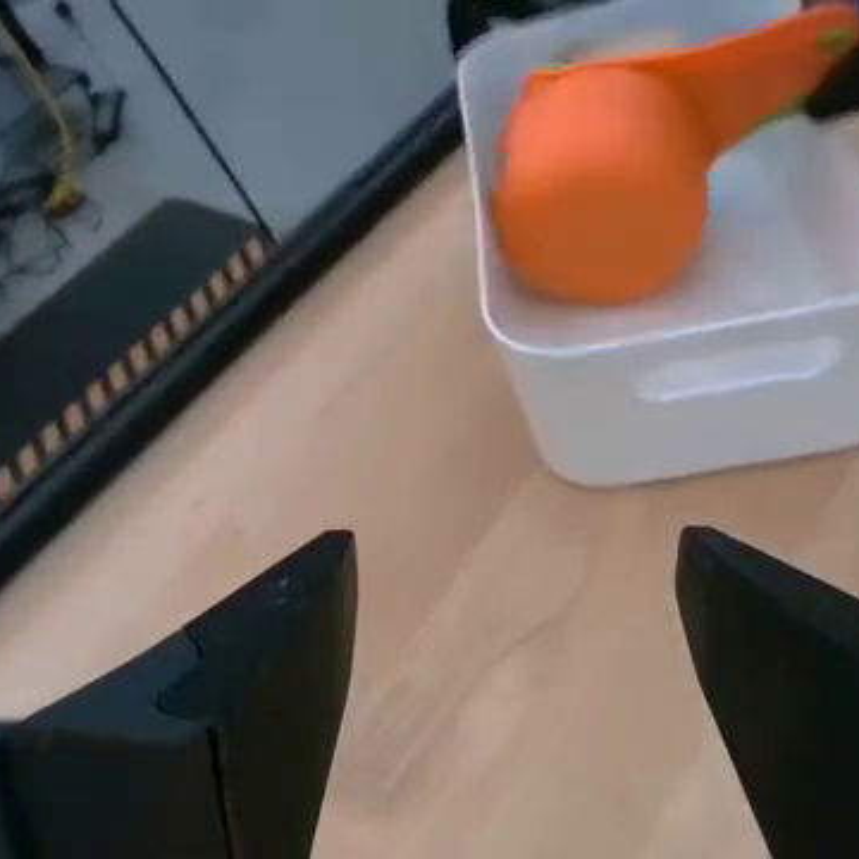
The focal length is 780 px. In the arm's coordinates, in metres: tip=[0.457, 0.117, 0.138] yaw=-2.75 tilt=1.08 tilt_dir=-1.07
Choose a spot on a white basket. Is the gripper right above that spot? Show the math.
White basket: at (745, 371)
Where the gripper would land: (579, 833)
Error right in the image ~ 0.067 m
Error up in the image ~ 0.110 m
Image right, in the arm's axes = (cos(yaw), sin(yaw)) = (cos(-2.75), sin(-2.75)) = (-0.924, -0.382)
Image up, in the arm's axes = (-sin(yaw), cos(yaw)) = (0.382, -0.924)
Move = error right * image right + error up * image up = 0.067 * (-0.924, -0.382) + 0.110 * (0.382, -0.924) = (-0.020, -0.127) m
Goal = tip + move = (0.457, 0.117) + (-0.020, -0.127) = (0.437, -0.010) m
Length of the move = sqrt((-0.020)**2 + (-0.127)**2) = 0.129 m
Lined up (within 0.02 m)? 0.129 >= 0.02, so no
